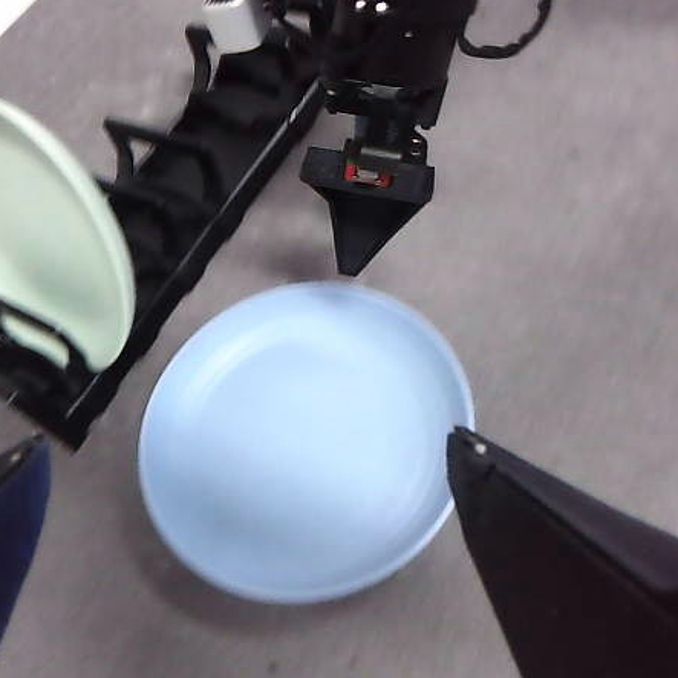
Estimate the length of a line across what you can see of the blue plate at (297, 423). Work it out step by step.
Physical size ≈ 19.6 cm
Edges: (262, 600), (342, 285)
Apparent size = √((342 - 262)² + (600 - 285)²) = 325 px
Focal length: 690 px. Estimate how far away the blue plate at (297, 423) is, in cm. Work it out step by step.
Distance from the camera = focal length · physical size / apparent size = 690 · 19.6 / 325 = 41.6 cm
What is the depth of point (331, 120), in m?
0.58
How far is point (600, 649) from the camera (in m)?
0.09
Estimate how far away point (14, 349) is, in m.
0.51
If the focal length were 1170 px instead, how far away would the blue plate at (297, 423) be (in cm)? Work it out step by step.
Distance from the camera = focal length · physical size / apparent size = 1170 · 19.6 / 325 = 70.6 cm
